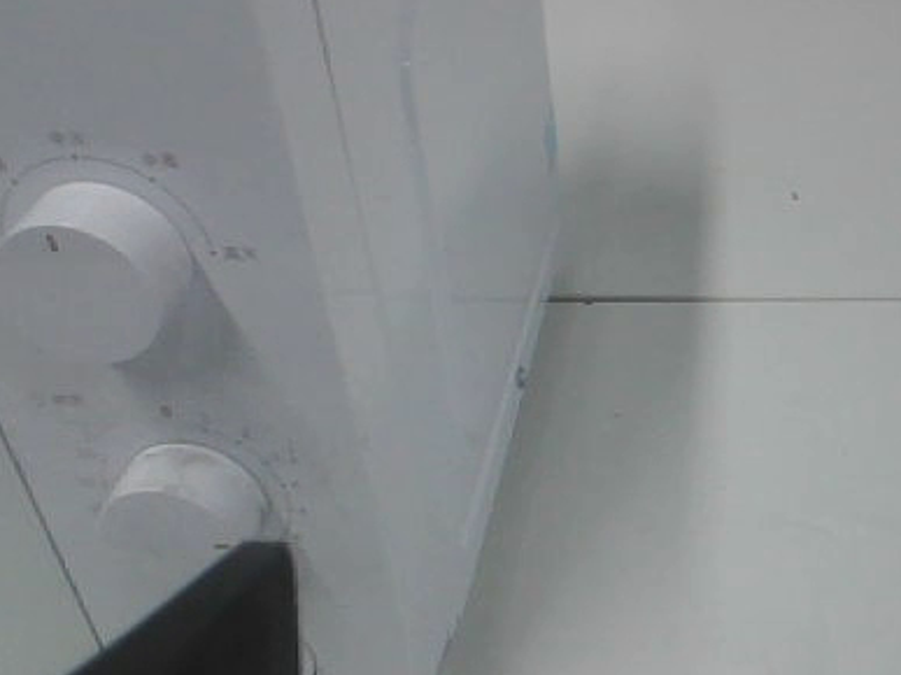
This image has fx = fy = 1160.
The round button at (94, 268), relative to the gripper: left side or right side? Left
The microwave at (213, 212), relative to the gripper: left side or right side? Left
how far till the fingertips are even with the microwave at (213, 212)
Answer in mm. 146 mm
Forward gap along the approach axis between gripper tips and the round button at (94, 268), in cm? 13.3 cm
